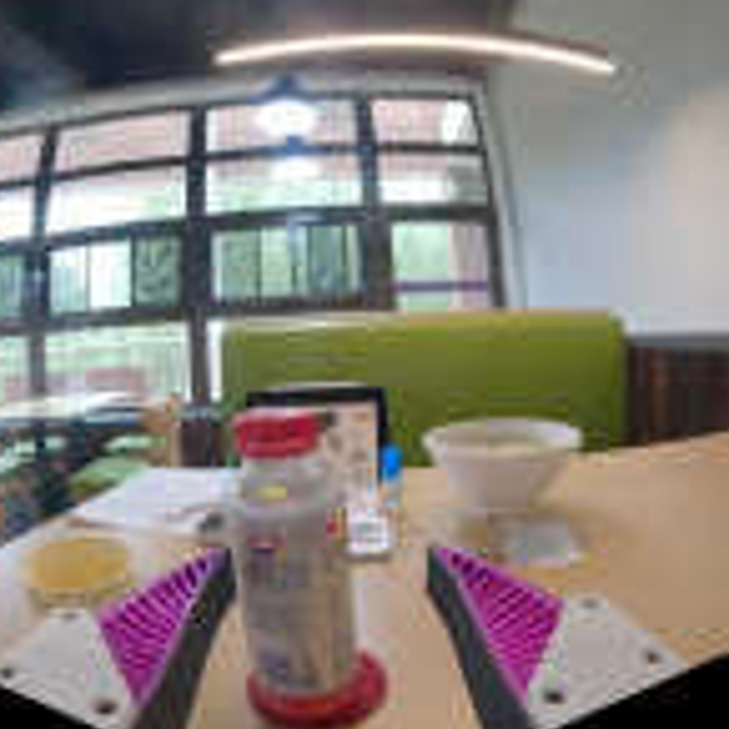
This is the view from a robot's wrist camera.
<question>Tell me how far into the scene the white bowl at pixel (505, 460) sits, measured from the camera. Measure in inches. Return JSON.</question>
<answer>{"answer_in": 15.6}</answer>
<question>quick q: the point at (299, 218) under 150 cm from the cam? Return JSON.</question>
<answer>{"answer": false}</answer>
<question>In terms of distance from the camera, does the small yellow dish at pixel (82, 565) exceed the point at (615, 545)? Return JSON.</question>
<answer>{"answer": false}</answer>
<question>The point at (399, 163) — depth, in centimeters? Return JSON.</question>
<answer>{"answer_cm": 289.6}</answer>
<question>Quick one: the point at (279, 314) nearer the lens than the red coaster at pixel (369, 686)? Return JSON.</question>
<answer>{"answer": false}</answer>
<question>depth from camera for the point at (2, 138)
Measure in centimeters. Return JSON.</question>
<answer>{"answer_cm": 218.7}</answer>
